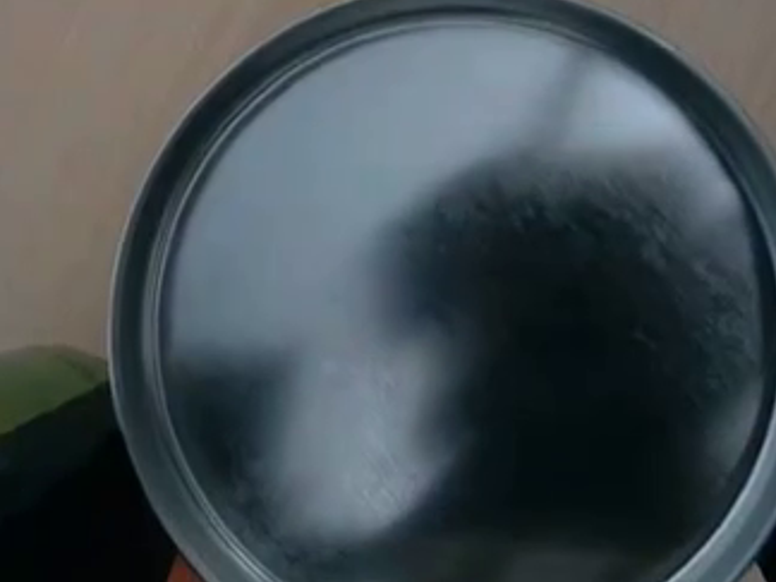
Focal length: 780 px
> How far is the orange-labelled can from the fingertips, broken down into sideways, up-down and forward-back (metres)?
0.004 metres left, 0.025 metres up and 0.026 metres back, gripper frame.
